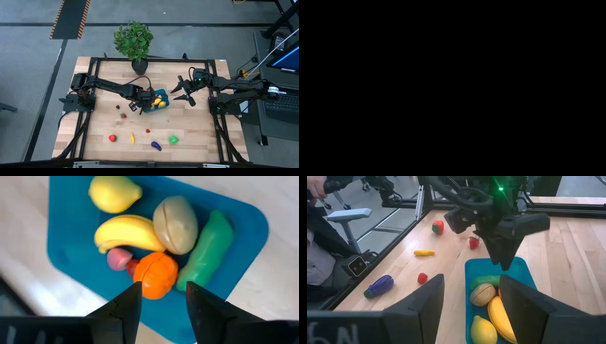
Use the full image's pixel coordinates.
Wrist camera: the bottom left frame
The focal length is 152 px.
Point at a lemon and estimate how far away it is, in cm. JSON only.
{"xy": [114, 193], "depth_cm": 14.9}
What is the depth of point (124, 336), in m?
0.059
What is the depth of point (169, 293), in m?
0.193
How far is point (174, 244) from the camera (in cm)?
13.6
